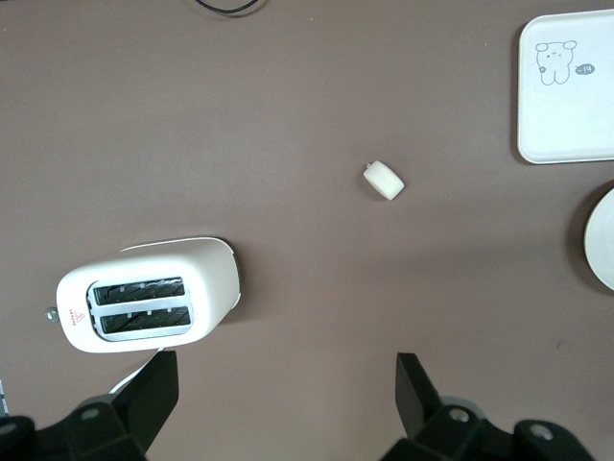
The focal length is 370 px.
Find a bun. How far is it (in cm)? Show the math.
Pixel: (384, 181)
Endpoints: (366, 164), (399, 193)
Size in the image = √((399 - 366)² + (193 - 164)²) = 44 px
Actual size ≈ 7.0 cm
Depth = focal length × actual size / size in the image = 370 × 7.0 / 44 = 58.9 cm
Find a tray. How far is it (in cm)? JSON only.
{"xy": [571, 86], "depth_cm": 57.7}
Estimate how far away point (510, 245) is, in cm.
62.0
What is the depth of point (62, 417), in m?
0.716
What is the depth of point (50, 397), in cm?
71.2
